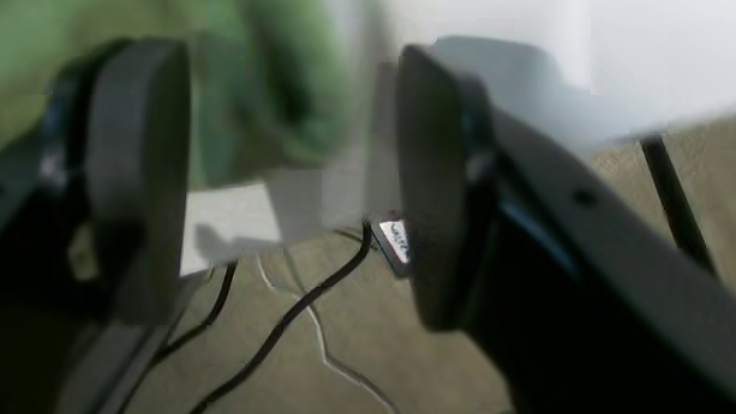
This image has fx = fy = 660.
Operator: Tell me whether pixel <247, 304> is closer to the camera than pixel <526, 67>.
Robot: No.
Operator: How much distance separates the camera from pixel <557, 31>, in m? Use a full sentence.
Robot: From where the picture was taken, pixel <557, 31> is about 0.125m away.
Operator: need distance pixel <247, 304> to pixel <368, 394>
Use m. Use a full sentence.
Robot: Taking depth into account, pixel <247, 304> and pixel <368, 394> are 0.247m apart.
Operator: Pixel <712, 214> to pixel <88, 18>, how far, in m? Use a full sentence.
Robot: The straight-line distance between pixel <712, 214> and pixel <88, 18> is 0.878m.
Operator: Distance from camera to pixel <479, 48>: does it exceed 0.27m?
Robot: No.
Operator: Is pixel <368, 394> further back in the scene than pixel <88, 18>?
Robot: Yes.
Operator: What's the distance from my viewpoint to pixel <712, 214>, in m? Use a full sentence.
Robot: Looking through the camera, pixel <712, 214> is about 0.863m away.
